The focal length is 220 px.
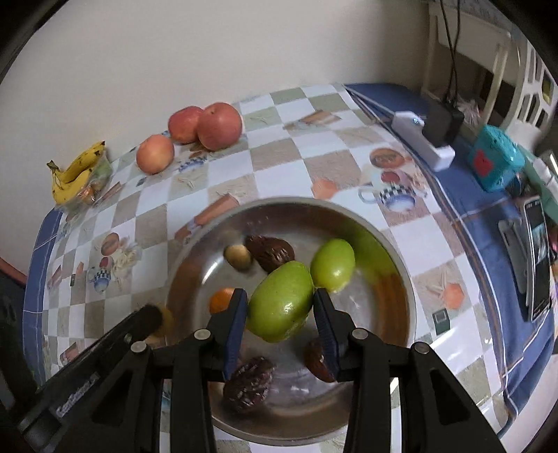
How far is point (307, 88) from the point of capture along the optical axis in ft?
1.150

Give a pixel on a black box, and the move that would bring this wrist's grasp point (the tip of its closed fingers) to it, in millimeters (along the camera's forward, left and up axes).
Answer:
[443,122], offset (54, -213, 189)

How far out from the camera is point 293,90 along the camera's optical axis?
35.5cm

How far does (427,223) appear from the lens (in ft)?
0.664

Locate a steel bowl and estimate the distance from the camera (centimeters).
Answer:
(401, 279), 15.5 centimeters

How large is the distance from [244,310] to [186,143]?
353mm

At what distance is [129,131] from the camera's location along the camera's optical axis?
0.359 meters

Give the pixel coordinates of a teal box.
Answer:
[495,162]

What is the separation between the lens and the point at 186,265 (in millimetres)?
201

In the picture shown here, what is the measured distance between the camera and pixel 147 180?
31.7cm

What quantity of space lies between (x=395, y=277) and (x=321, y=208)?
9.4 centimetres

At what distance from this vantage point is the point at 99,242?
0.276 metres

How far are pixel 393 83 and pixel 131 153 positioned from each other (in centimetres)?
65.8

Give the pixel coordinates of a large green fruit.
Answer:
[281, 301]

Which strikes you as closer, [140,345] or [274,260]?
[140,345]

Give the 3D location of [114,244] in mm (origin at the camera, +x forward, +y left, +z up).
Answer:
(266, 259, -8)

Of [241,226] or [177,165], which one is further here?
[177,165]

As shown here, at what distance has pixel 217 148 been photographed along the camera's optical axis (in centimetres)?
30.1

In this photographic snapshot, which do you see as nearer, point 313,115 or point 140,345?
point 140,345

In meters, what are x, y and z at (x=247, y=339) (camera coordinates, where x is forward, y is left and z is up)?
(0.184, 0.029, -0.094)

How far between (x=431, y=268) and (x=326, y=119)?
0.279 m
